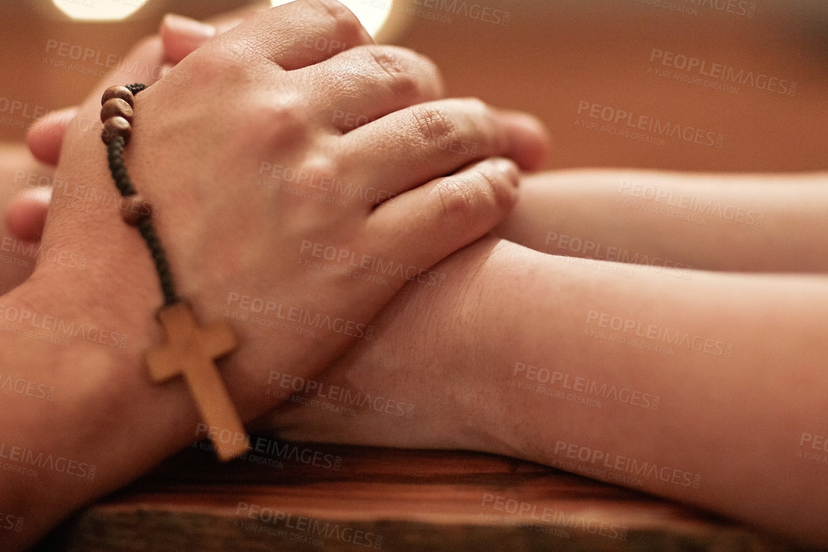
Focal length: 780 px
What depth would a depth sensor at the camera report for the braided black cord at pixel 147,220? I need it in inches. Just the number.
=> 8.0
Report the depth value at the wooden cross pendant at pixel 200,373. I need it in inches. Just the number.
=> 7.6
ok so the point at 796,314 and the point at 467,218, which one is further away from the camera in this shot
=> point at 467,218
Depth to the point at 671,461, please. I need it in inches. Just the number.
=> 7.3
